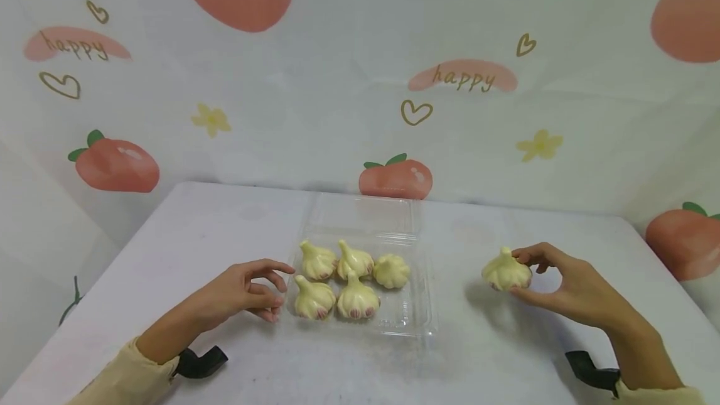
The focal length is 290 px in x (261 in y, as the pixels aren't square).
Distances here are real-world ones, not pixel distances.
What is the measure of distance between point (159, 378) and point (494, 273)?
0.44 metres

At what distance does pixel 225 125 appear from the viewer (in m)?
0.55

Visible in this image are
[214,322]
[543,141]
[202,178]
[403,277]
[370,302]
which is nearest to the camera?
[214,322]

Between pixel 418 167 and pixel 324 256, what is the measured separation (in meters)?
0.28

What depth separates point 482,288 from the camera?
0.50 meters

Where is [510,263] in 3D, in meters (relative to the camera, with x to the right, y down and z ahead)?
(0.208, 0.094, 0.413)

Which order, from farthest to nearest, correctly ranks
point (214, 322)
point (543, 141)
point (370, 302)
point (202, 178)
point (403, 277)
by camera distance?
point (202, 178) > point (543, 141) > point (403, 277) > point (370, 302) > point (214, 322)

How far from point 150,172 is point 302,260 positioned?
0.44m

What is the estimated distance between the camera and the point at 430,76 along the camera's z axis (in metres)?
0.46

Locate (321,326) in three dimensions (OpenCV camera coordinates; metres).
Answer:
(-0.059, 0.208, 0.438)

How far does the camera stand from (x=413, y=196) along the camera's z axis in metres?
0.64

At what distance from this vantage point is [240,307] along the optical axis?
0.36 metres

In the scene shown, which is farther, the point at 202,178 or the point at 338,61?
the point at 202,178

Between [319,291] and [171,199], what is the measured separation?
16.70 inches

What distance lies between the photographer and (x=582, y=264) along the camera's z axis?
14.99 inches

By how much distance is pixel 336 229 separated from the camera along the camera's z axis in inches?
22.92

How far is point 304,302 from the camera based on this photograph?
414mm

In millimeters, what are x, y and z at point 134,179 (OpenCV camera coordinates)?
(-496, -57, 625)

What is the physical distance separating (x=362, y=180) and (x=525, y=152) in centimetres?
31.4

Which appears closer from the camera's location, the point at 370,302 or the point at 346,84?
the point at 370,302

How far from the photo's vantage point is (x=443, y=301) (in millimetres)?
477

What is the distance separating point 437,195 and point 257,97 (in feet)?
1.36

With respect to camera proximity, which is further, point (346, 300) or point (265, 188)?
point (265, 188)
